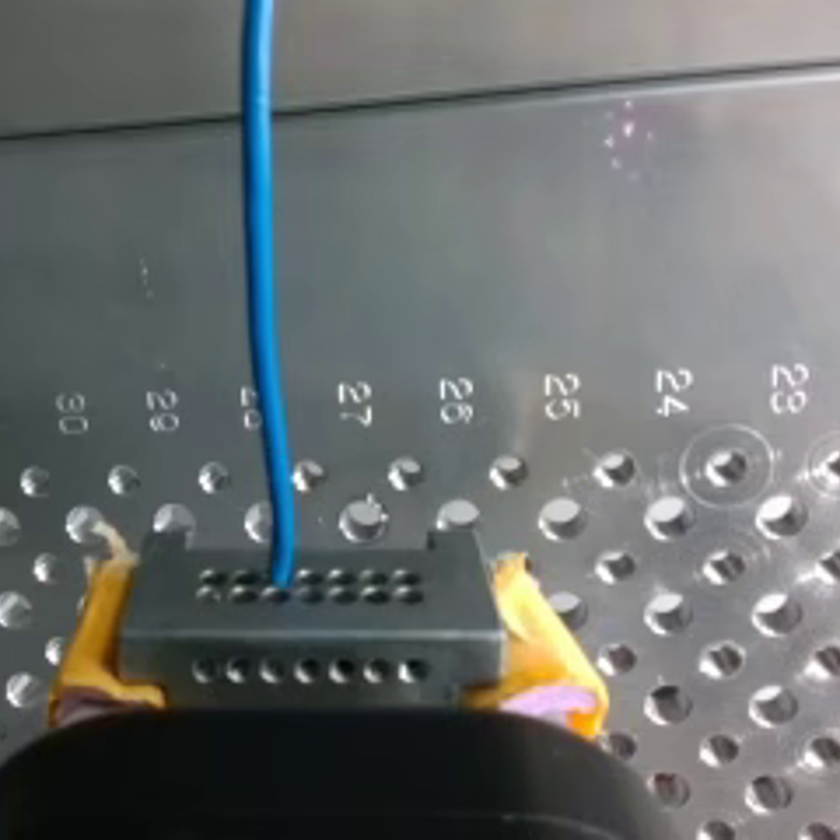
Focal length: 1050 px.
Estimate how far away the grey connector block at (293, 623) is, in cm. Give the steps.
Real size ≈ 3.9 cm
Endpoints: (123, 631), (493, 614)
Apparent size = √((493 - 123)² + (631 - 614)²) = 370 px
Depth = focal length · real size / apparent size = 1050 · 3.9 / 370 = 11.1 cm
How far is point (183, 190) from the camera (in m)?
0.204
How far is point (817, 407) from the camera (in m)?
0.195
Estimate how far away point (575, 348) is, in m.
0.199
